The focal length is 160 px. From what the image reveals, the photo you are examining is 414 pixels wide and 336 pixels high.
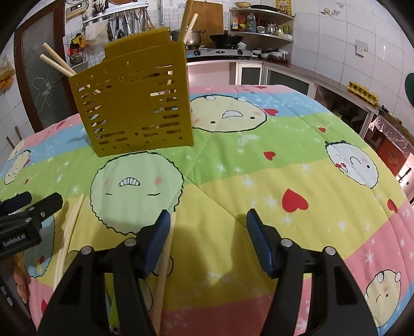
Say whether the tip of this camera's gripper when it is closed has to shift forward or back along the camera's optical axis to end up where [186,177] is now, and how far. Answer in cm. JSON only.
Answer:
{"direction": "forward", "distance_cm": 3.6}

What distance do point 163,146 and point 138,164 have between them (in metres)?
0.043

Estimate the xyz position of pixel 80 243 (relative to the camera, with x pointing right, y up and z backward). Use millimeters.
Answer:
(-123, -72, -105)

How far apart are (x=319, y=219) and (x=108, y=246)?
191 millimetres

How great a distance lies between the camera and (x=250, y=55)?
115.2cm

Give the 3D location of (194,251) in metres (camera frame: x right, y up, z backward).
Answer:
(-0.010, -0.062, -0.110)

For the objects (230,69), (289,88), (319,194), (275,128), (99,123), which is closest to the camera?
(319,194)

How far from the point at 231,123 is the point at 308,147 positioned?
0.390 ft

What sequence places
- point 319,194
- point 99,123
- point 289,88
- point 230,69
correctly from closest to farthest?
point 319,194
point 99,123
point 289,88
point 230,69

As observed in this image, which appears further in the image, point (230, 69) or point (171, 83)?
point (230, 69)

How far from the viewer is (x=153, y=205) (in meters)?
0.141

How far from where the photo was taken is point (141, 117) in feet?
0.568

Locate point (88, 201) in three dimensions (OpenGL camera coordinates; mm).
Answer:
(-133, -36, -139)

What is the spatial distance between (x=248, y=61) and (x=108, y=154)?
54.99 inches

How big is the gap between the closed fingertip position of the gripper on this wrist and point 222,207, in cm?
1.4

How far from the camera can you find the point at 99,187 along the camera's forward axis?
154mm

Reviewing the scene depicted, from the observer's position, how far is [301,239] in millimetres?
105

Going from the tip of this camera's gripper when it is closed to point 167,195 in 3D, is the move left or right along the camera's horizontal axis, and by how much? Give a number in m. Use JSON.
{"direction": "left", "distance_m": 0.040}

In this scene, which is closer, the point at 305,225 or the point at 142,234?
the point at 142,234

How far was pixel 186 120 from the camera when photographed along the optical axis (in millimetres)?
184

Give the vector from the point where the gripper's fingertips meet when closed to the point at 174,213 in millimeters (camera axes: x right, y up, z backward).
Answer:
(-31, -2, -6)

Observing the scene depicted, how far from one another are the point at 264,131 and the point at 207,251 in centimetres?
17.4

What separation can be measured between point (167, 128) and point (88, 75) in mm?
127

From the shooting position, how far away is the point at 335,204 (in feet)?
0.396

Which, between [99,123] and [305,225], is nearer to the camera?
[305,225]

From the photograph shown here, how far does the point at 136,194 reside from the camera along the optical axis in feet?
0.486

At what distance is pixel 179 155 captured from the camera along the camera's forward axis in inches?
7.51
